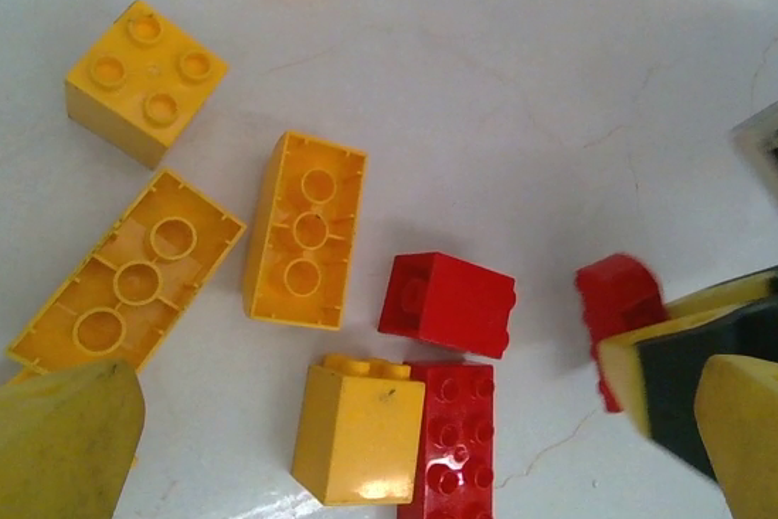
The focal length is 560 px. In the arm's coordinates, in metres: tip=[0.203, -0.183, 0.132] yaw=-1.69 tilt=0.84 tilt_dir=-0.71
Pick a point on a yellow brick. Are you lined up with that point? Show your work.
Yellow brick: pixel (305, 221)
Spot straight below the gripper: (236, 345)
Error right in the image ≈ 0.016 m
Error up in the image ≈ 0.041 m
Image right, in the arm's axes = (cos(yaw), sin(yaw)) = (cos(-1.69), sin(-1.69)) = (-0.119, -0.993)
Image up, in the arm's axes = (-sin(yaw), cos(yaw)) = (0.993, -0.119)
Move = error right × image right + error up × image up = 0.016 × (-0.119, -0.993) + 0.041 × (0.993, -0.119) = (0.039, -0.021) m
Goal = tip + move = (0.203, -0.183) + (0.039, -0.021) = (0.242, -0.204) m
Length of the move = √(0.039² + (-0.021)²) = 0.044 m
Lined up (within 0.02 m)? 0.044 ≥ 0.02, so no
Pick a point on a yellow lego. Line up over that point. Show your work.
Yellow lego: pixel (145, 80)
Spot straight below the gripper: (236, 345)
Error right in the image ≈ -0.040 m
Error up in the image ≈ 0.075 m
Image right, in the arm's axes = (cos(yaw), sin(yaw)) = (cos(-1.69), sin(-1.69)) = (-0.119, -0.993)
Image up, in the arm's axes = (-sin(yaw), cos(yaw)) = (0.993, -0.119)
Move = error right × image right + error up × image up = -0.040 × (-0.119, -0.993) + 0.075 × (0.993, -0.119) = (0.079, 0.031) m
Goal = tip + move = (0.203, -0.183) + (0.079, 0.031) = (0.282, -0.152) m
Length of the move = √(0.079² + 0.031²) = 0.085 m
Already lined up (within 0.02 m)? 0.085 ≥ 0.02, so no
